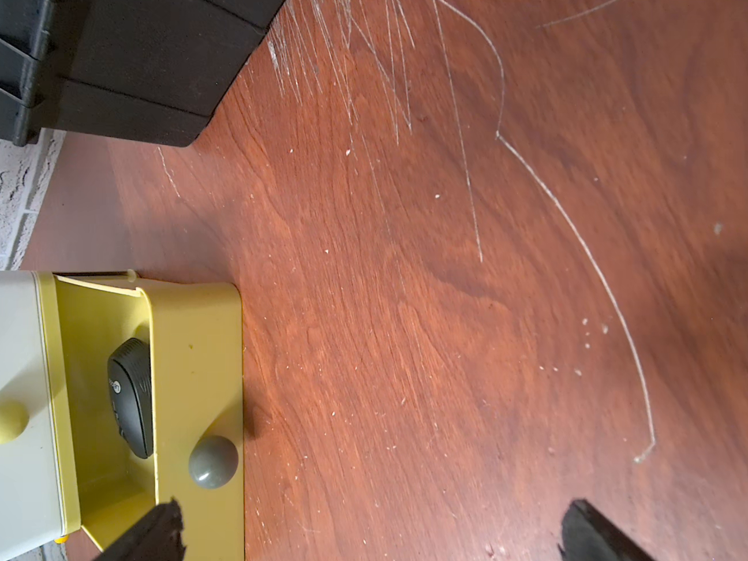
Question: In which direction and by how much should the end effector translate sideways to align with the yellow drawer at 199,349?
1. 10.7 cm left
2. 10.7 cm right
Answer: 1.

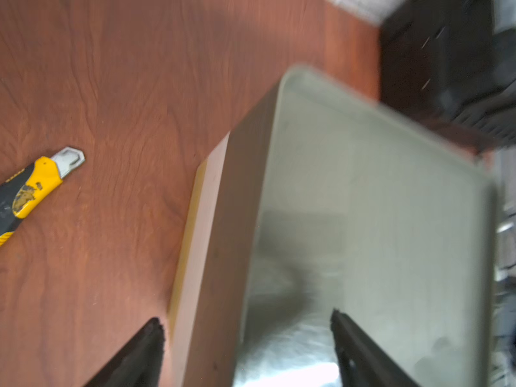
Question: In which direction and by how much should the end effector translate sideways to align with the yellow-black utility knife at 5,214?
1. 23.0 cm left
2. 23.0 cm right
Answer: 1.

